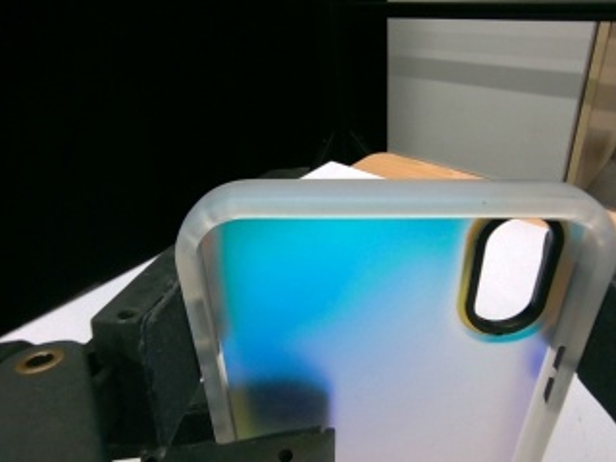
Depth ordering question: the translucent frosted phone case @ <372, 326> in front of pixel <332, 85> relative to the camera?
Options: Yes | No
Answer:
Yes
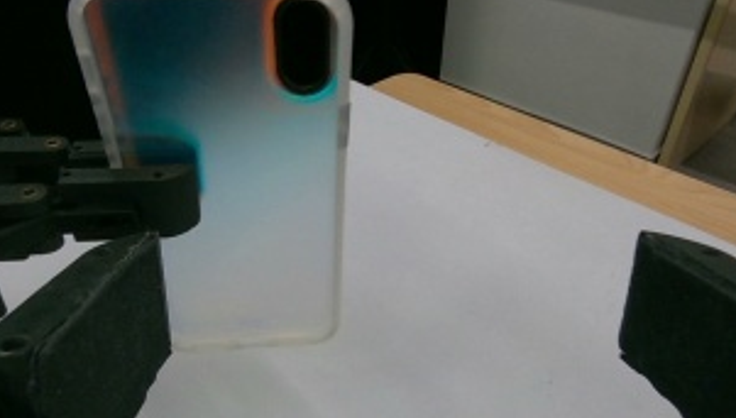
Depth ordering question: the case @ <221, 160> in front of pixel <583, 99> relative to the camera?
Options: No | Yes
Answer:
Yes
